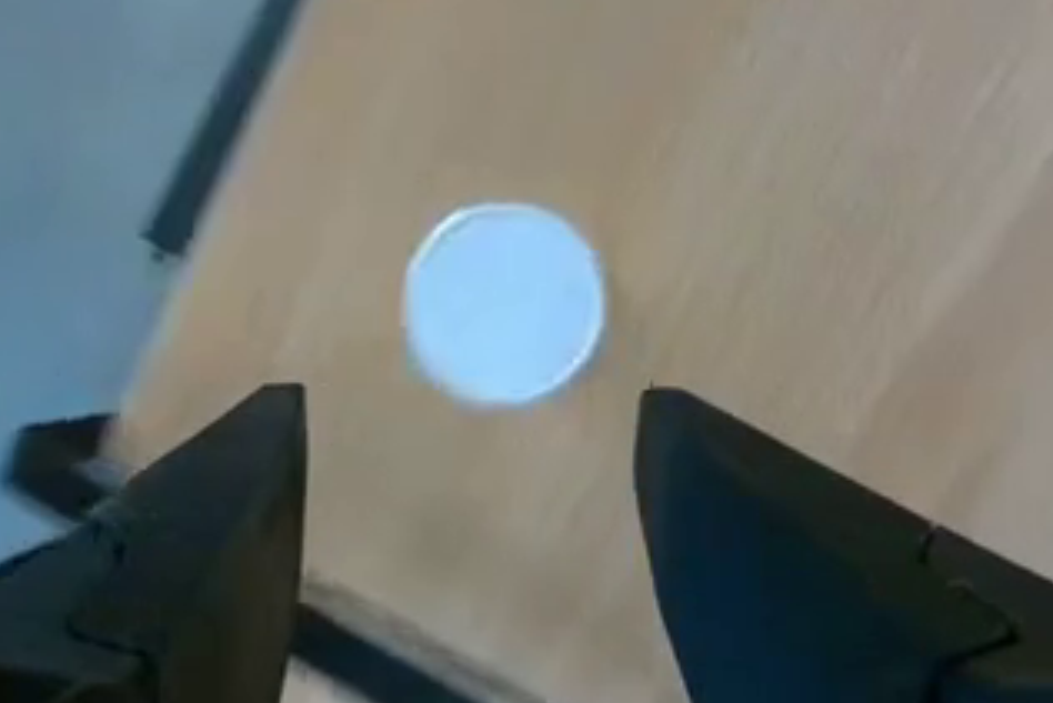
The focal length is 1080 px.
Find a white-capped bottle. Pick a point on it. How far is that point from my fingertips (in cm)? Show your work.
Where the fingertips would meet: pixel (494, 441), depth ≈ 11.0 cm
White-capped bottle: pixel (508, 298), depth ≈ 19.8 cm
Ahead = object depth - fingertip depth = 19.8 - 11.0 = 8.8 cm
Right of the fingertips ≈ 1.1 cm
Down from the fingertips ≈ -1.1 cm
Straight-line distance = √(ahead² + right² + down²) = √(8.8² + 1.1² + (-1.1)²) = 8.9 cm
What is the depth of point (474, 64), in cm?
20.3
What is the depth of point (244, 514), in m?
0.075
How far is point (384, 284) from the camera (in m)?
0.204
